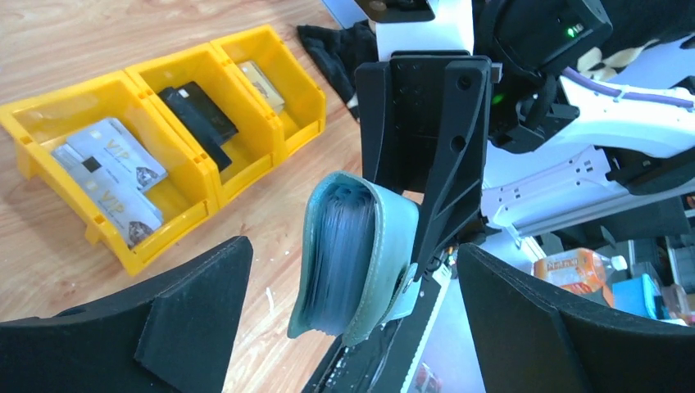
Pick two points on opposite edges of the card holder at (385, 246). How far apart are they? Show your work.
Physical size ≈ 6.8 cm
Edge pixels: (348, 346), (372, 183)
Size in pixels = √((372 - 348)² + (346 - 183)²) = 165 px
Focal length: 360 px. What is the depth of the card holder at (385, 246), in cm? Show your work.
Depth = focal length × physical size / size in pixels = 360 × 6.8 / 165 = 14.8 cm
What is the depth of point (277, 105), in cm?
57.8
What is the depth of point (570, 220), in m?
0.89
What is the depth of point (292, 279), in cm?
50.0
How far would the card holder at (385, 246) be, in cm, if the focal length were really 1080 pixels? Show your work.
Depth = focal length × physical size / size in pixels = 1080 × 6.8 / 165 = 44.5 cm
